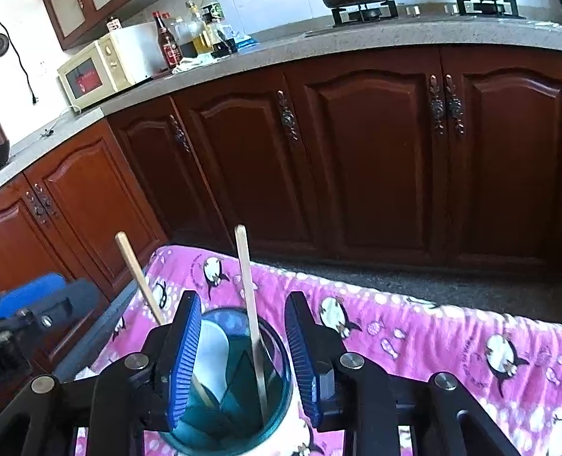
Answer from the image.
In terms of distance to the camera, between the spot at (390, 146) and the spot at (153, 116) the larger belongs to the spot at (153, 116).
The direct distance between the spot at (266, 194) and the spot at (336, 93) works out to 430 mm.
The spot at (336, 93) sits 737 mm from the camera.
